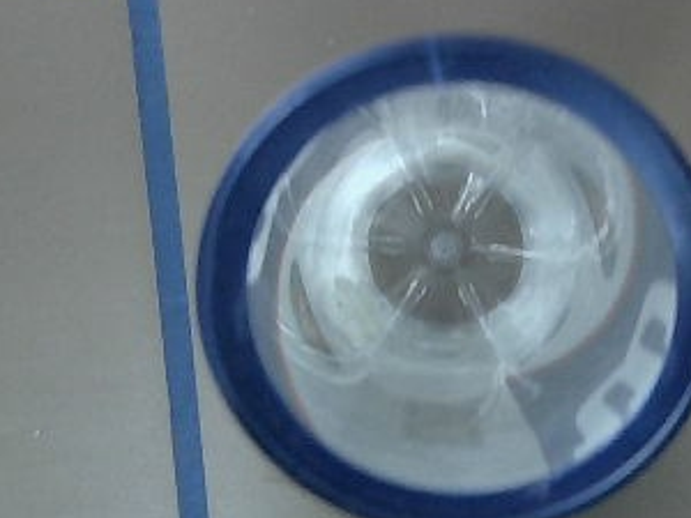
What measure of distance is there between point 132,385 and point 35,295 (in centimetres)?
4.4

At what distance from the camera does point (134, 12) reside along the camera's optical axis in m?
0.37

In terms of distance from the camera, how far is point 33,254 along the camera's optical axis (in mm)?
381

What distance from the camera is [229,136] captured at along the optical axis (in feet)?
1.22

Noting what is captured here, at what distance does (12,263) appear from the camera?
38.2 centimetres

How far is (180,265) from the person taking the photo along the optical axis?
37.7 centimetres

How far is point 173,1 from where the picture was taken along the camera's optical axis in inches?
14.56

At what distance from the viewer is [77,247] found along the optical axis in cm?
37.9

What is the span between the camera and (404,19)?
1.190ft

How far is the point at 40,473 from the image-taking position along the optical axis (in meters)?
0.39

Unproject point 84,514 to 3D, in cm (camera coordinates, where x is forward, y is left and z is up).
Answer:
(38.7, 8.9, -8.8)

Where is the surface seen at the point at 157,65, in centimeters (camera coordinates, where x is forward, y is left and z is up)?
(37.2, 6.1, 6.4)

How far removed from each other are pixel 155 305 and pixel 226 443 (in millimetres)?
53

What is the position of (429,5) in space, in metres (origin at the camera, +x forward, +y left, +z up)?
(0.362, -0.028, 0.084)

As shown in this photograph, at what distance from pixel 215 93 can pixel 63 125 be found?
5.1 centimetres
